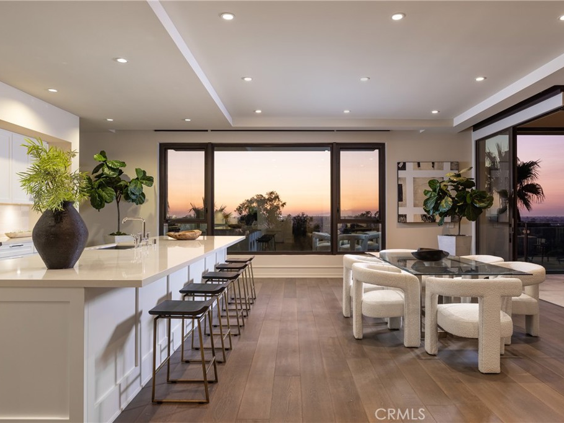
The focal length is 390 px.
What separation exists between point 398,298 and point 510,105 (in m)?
3.67

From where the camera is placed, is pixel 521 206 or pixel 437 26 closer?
pixel 437 26

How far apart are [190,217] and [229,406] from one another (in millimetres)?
5369

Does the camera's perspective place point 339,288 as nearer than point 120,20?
No

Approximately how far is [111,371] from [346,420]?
1.38m

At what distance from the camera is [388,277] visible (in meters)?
3.43

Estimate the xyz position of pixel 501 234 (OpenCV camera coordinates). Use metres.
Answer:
(3.62, 0.38, 6.51)

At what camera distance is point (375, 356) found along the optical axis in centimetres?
329

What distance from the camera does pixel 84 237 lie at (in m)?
2.33

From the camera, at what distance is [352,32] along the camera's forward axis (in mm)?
3594

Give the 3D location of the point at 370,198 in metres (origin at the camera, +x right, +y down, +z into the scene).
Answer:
(1.71, -0.26, 7.58)

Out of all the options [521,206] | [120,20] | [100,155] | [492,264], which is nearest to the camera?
[120,20]

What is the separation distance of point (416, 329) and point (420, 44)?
2.71 m

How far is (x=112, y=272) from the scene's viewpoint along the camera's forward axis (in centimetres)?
212

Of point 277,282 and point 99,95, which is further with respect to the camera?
point 277,282

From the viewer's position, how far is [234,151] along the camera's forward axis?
762 cm

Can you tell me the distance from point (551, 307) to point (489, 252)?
6.85ft

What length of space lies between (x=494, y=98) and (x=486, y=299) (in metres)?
3.77

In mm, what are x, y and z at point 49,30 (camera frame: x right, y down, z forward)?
(-1871, -1458, 3174)

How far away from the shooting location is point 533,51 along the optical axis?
4014mm

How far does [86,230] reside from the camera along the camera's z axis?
7.85ft

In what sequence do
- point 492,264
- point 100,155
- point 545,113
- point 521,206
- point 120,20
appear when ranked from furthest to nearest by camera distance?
point 521,206, point 100,155, point 545,113, point 492,264, point 120,20

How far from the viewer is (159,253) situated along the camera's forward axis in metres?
3.13
